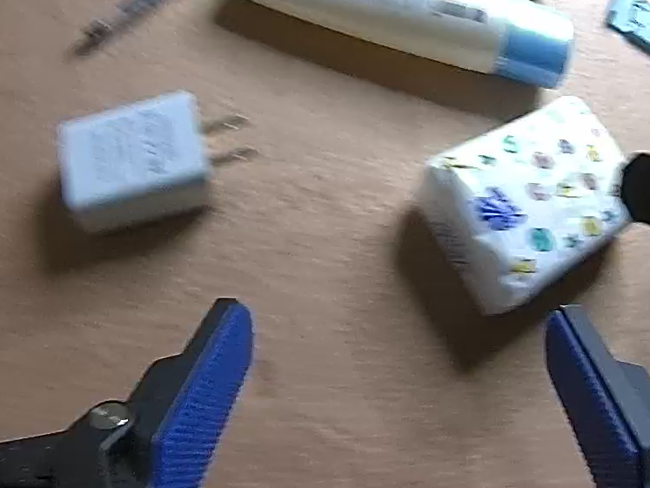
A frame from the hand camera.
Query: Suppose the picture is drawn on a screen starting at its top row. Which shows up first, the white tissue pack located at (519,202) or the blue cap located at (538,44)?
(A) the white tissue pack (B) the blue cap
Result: B
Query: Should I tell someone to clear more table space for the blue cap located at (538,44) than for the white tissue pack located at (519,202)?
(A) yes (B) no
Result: B
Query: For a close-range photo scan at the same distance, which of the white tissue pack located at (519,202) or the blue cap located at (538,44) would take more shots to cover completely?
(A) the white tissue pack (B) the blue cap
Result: A
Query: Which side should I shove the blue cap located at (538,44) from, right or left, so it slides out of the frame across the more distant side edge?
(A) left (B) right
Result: B
